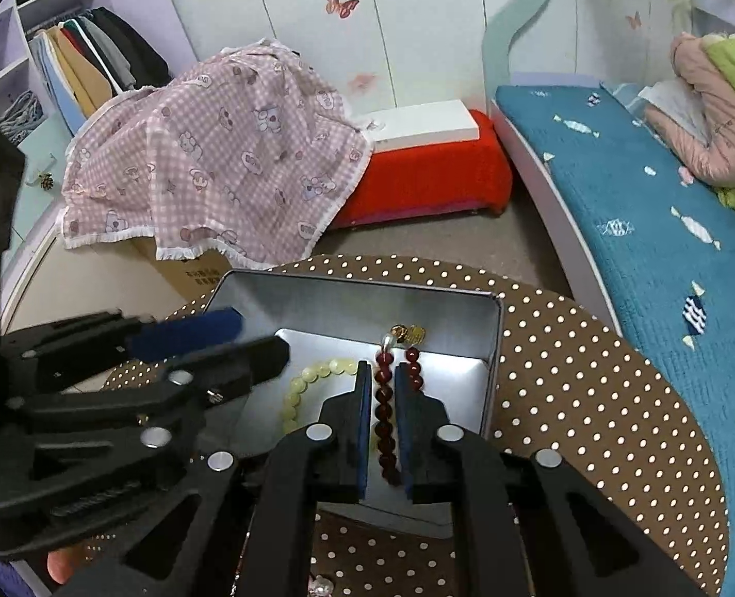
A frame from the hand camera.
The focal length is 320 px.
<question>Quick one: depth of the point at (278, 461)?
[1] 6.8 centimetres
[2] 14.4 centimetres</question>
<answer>[1]</answer>
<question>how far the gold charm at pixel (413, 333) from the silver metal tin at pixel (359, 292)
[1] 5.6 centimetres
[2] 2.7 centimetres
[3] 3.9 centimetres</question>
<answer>[3]</answer>
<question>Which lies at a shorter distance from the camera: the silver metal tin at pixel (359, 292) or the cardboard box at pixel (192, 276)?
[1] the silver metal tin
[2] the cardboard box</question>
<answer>[1]</answer>
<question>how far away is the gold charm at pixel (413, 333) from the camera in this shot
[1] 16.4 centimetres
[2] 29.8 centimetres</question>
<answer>[1]</answer>
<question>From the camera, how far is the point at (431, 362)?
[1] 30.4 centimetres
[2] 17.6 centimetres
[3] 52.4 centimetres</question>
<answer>[2]</answer>
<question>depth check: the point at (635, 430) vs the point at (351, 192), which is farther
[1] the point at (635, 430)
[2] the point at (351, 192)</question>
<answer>[2]</answer>
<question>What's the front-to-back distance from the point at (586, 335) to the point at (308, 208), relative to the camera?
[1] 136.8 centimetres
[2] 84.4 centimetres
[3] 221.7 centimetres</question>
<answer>[2]</answer>
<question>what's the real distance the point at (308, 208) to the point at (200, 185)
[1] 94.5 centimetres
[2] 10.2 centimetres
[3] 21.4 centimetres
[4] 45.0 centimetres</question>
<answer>[4]</answer>
